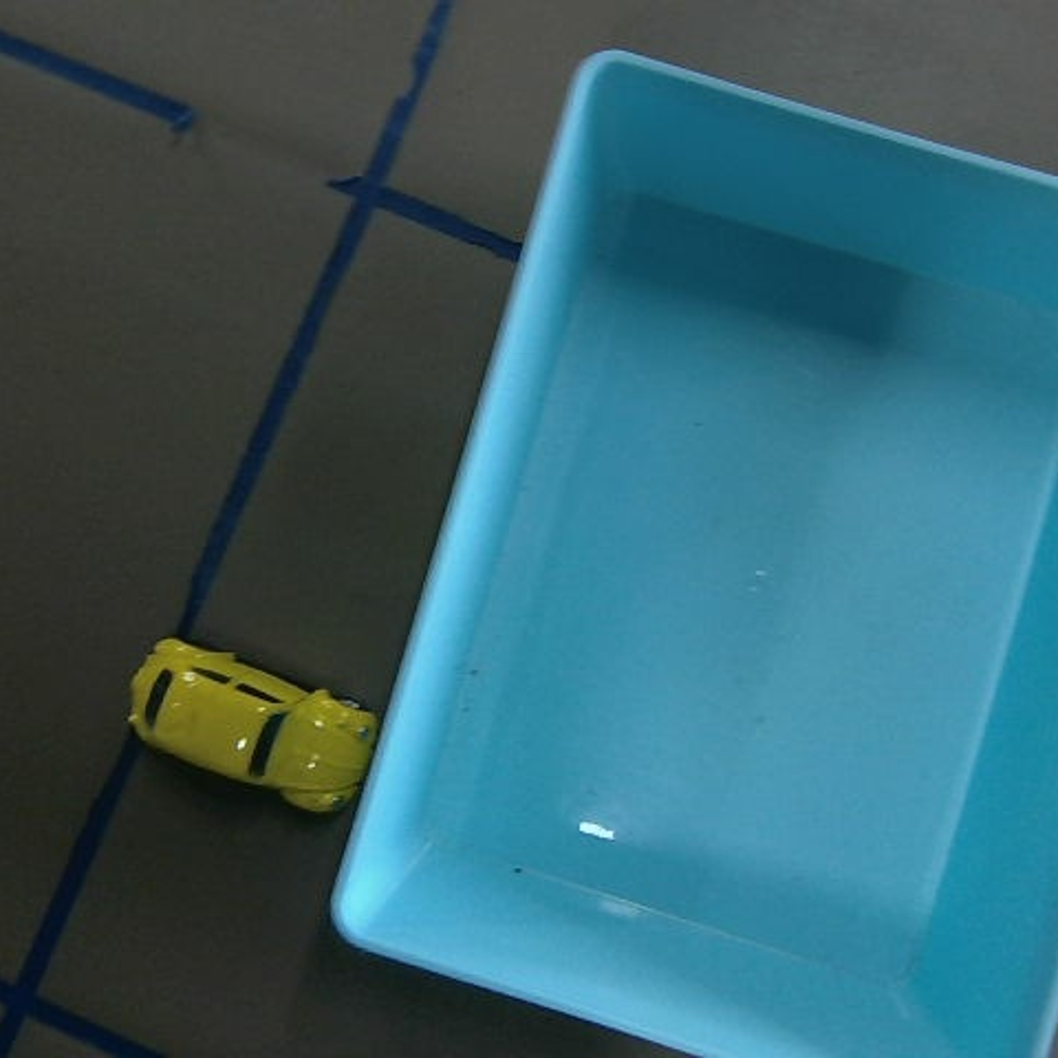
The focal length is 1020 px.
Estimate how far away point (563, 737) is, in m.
0.450
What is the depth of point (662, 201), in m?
0.454
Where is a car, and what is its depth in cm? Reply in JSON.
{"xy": [206, 706], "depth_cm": 41.6}
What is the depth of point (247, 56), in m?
0.464
